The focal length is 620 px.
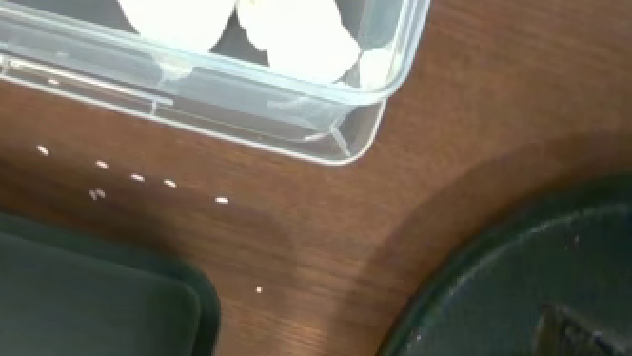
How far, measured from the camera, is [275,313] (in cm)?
32.3

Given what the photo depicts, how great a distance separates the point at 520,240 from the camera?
1.118 feet

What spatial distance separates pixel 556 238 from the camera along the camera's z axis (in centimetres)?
34.7

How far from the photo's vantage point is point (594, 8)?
381mm

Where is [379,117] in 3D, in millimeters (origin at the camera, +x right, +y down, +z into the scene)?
(34, -34, 342)

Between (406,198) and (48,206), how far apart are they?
19.1cm

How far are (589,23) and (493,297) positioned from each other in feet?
0.565

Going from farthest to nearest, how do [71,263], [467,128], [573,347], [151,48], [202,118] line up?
1. [467,128]
2. [202,118]
3. [71,263]
4. [151,48]
5. [573,347]

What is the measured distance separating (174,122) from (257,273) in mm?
92

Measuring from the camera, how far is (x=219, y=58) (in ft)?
0.768

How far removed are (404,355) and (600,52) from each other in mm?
209

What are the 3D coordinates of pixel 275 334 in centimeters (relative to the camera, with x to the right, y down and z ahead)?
(-2.2, 7.8, 32.1)

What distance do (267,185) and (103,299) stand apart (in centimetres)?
10.3

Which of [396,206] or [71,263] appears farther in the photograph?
[396,206]

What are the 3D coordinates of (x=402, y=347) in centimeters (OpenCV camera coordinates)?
(4.1, 8.2, 31.9)

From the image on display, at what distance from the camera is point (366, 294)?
331 mm

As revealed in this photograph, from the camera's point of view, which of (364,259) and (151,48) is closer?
(151,48)

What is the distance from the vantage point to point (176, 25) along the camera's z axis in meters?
0.314

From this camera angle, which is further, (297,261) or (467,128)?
(467,128)

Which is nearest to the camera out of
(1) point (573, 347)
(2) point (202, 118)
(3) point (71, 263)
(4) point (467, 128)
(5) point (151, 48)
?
(1) point (573, 347)

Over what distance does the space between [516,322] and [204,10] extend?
0.227 metres

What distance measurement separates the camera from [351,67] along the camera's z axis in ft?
1.092

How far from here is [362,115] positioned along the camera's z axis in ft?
1.117
